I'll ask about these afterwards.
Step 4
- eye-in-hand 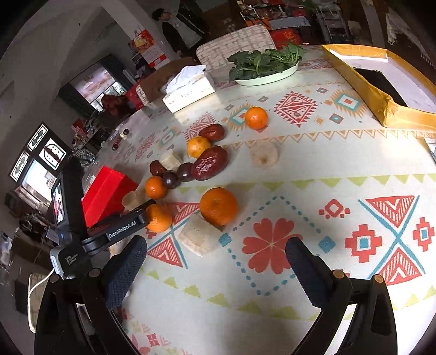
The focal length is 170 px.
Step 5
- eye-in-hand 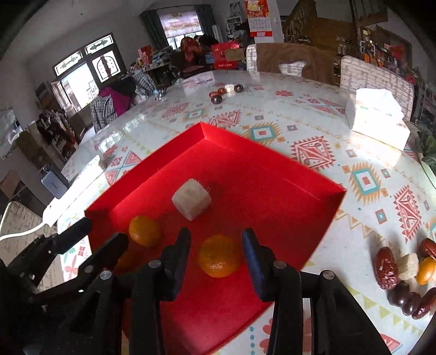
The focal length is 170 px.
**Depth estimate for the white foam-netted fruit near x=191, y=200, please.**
Somewhere near 0.160 m.

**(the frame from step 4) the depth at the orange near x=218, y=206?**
The orange near x=218, y=206 sits about 0.150 m away.

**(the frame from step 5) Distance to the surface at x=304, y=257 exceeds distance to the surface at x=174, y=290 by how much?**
Around 0.064 m deeper.

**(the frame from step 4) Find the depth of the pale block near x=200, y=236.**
Roughly 0.139 m from the viewpoint.

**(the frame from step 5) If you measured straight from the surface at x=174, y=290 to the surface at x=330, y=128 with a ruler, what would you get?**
approx 0.329 m

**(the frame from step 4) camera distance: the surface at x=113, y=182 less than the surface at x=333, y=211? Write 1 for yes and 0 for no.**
0

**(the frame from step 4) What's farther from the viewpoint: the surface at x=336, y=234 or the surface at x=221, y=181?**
The surface at x=221, y=181 is farther.

